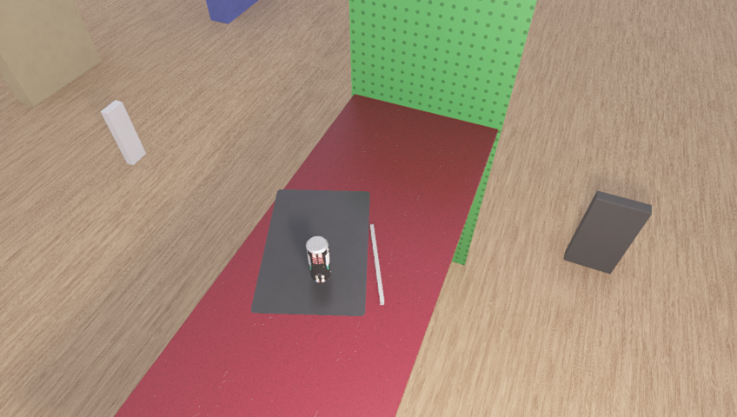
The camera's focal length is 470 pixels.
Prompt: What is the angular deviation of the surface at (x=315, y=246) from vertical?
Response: 89 degrees.

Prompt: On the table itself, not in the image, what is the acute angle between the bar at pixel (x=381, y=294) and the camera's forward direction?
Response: 6 degrees.

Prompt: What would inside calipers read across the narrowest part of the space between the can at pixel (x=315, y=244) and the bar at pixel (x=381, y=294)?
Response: 119 mm.

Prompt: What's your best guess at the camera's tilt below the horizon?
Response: 48 degrees.

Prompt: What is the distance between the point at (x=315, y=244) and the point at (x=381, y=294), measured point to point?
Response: 212 mm.

